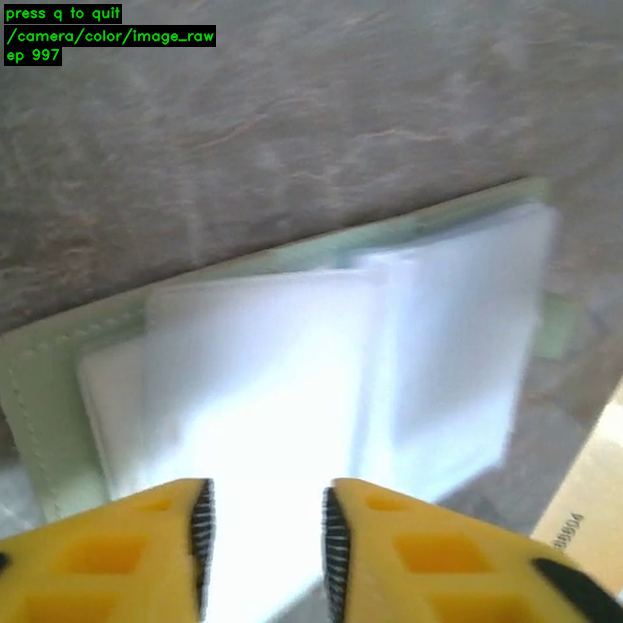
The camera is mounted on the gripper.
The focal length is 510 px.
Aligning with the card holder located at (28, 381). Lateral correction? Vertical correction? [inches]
Left: 2 inches, then up: 1 inch
